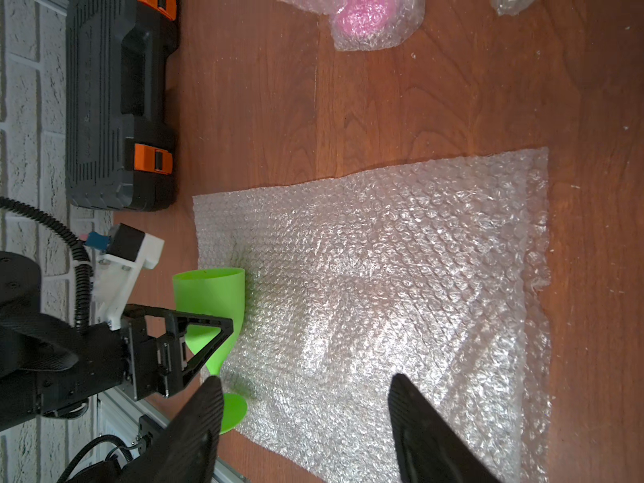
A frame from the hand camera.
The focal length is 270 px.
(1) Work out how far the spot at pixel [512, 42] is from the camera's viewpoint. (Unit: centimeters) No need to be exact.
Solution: 20 centimeters
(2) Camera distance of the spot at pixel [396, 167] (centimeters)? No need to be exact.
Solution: 25 centimeters
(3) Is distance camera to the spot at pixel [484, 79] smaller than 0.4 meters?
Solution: yep
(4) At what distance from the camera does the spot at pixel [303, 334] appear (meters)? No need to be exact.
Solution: 0.30 meters
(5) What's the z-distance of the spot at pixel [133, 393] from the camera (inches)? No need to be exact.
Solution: 9 inches
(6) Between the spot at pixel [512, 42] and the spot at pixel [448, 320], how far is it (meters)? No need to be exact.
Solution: 0.20 meters
